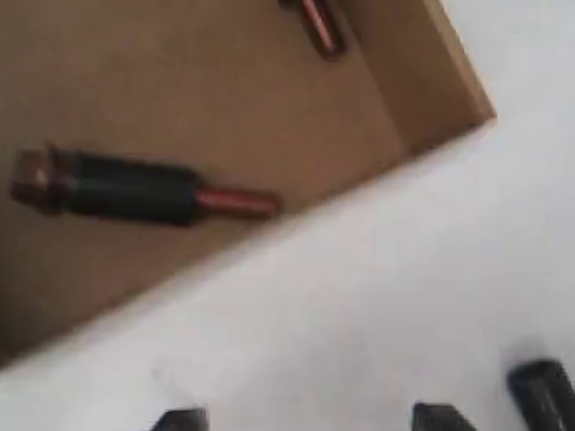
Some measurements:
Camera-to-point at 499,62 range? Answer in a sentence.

The point at 499,62 sits about 10.7 inches away.

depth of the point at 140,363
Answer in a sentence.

The camera is 9.3 inches from the point at 140,363.

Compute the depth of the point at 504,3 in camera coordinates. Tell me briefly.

Estimated at 10.8 inches.

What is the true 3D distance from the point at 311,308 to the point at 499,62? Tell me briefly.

Around 4.2 inches, point to point.

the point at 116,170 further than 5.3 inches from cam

yes

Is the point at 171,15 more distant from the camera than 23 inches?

no

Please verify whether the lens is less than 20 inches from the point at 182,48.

yes

